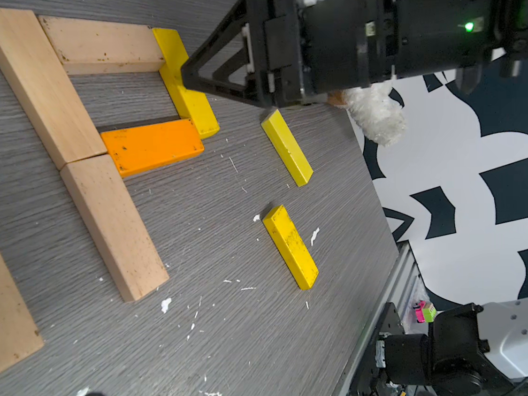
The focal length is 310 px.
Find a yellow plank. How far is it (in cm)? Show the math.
Pixel: (292, 247)
Endpoints: (271, 210), (312, 285)
Size in the image = sqrt((312 - 271)^2 + (285 - 210)^2) = 85 px
Real size: about 9.4 cm
Depth = focal length * real size / size in the image = 310 * 9.4 / 85 = 34.3 cm
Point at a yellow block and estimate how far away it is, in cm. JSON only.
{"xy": [192, 105], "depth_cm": 28.2}
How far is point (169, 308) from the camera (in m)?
0.24
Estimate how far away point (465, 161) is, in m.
0.59
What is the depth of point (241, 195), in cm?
32.6
